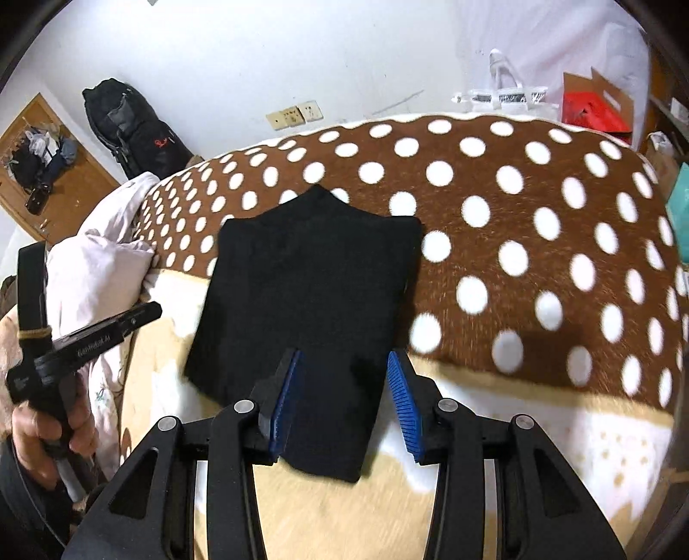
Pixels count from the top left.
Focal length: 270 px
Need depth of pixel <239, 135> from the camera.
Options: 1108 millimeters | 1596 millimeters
1108 millimeters
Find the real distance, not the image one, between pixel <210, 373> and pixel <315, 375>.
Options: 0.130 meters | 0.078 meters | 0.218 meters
0.130 meters
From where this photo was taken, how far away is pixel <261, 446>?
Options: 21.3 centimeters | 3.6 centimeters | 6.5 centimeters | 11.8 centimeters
6.5 centimeters
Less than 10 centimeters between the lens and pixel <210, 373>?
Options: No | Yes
No
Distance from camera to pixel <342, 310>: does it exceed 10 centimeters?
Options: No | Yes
Yes
